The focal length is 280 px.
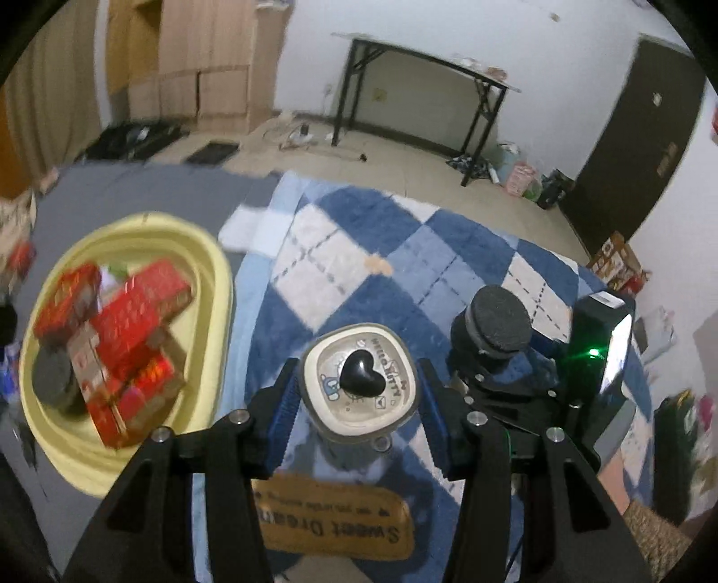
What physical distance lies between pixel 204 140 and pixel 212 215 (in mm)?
1538

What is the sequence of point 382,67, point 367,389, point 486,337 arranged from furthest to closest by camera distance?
point 382,67
point 486,337
point 367,389

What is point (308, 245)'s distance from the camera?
0.920ft

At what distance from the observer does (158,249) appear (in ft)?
0.742

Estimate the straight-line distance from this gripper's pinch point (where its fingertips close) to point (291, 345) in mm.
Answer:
105

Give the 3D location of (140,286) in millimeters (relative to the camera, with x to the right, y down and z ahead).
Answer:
(-179, -7, 178)

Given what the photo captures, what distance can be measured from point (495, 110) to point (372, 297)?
1452 millimetres

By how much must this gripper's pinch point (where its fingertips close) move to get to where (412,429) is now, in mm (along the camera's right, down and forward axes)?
(46, 73, 69)

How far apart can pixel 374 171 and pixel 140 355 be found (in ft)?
4.644

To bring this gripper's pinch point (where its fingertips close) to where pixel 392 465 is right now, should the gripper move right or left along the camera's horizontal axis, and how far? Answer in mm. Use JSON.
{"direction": "right", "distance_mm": 29}

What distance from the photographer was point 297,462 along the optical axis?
0.563 ft

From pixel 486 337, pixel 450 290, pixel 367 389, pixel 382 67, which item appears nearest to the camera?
pixel 367 389

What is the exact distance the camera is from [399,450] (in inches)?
7.41

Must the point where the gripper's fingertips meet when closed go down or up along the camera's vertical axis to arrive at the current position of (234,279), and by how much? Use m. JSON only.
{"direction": "up", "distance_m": 0.049}

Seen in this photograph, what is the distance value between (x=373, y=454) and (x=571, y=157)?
238.7cm

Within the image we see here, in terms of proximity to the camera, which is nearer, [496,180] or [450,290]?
[450,290]

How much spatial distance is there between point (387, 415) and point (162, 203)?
36.4cm

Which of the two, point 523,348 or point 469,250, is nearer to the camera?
point 523,348

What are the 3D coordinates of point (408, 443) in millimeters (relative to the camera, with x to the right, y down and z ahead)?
(42, 117, 192)

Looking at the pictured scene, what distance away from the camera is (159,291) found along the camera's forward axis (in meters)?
0.198

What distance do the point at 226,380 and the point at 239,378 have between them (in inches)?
0.42

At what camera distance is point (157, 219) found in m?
0.236

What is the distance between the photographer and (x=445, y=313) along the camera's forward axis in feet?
0.869

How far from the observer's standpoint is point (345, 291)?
25.9 centimetres

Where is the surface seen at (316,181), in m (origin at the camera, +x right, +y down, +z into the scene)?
(-0.051, -0.151, 0.344)

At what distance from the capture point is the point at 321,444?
183mm

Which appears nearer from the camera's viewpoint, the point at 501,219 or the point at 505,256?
the point at 505,256
